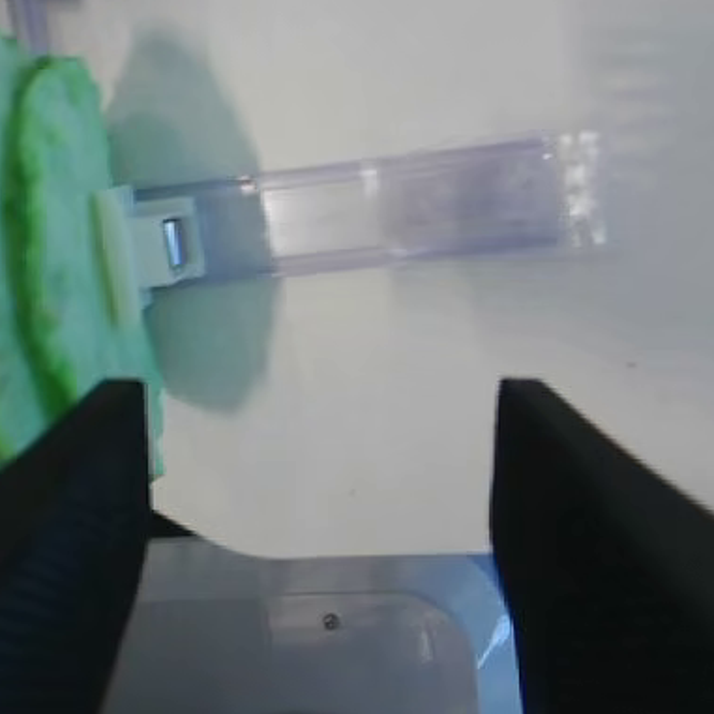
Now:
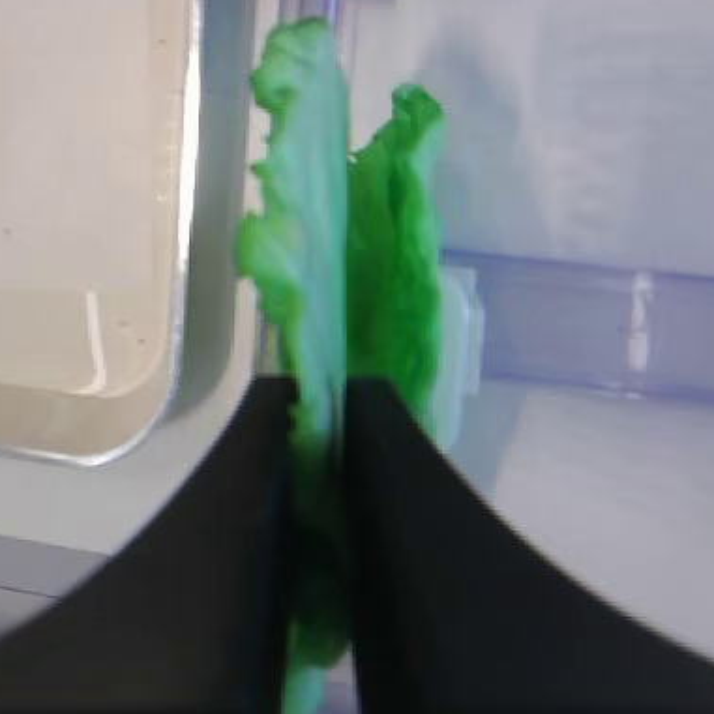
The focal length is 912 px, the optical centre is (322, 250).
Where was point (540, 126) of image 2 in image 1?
[217, 69]
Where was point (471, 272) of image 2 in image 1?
[189, 199]
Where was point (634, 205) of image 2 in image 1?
[304, 115]
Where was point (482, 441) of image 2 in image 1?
[239, 334]
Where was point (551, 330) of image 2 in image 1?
[268, 231]
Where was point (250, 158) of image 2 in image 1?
hidden
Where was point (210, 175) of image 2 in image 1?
out of view
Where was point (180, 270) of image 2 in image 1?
out of view
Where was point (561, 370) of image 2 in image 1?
[284, 261]
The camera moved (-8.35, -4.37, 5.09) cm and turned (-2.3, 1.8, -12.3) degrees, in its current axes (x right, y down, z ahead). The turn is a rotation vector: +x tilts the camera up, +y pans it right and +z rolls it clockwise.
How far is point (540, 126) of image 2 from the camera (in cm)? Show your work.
In image 1: (217, 69)
Lens distortion: small
With the camera's turn undone = (217, 69) rotated by (2.3, -1.8, 12.3) degrees = (232, 9)
Disparity in x = 232 - 540 = -308 px
Pixels from centre = 232 - 322 = -90 px
Depth = (focal length * move right - pixels from centre * move ahead) / disparity = (912 * (-8.35) - (-90) * 5.09) / (-308) = (-7615.2 - (-458.1)) / (-308) = -7157.1 / (-308) = 23.2 cm
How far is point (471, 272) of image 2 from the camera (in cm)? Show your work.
In image 1: (189, 199)
Lens distortion: small
With the camera's turn undone = (189, 199) rotated by (2.3, -1.8, 12.3) degrees = (177, 132)
Disparity in x = 177 - 471 = -294 px
Pixels from centre = 177 - 322 = -145 px
Depth = (focal length * move right - pixels from centre * move ahead) / disparity = (912 * (-8.35) - (-145) * 5.09) / (-294) = (-7615.2 - (-738.05)) / (-294) = -6877.15 / (-294) = 23.4 cm
